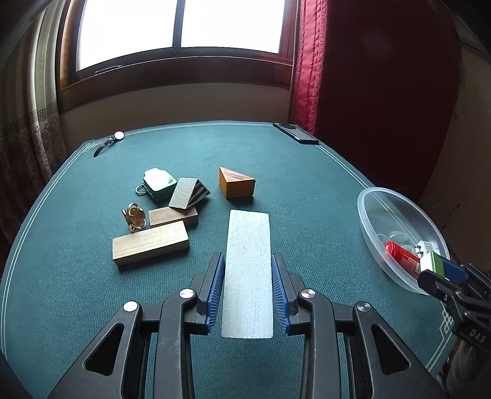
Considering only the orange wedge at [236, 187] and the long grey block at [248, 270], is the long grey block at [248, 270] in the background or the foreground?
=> the foreground
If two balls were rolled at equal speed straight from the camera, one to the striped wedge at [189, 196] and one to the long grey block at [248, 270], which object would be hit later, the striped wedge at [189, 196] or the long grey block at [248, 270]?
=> the striped wedge
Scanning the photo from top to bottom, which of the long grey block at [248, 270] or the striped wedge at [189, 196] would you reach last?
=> the long grey block
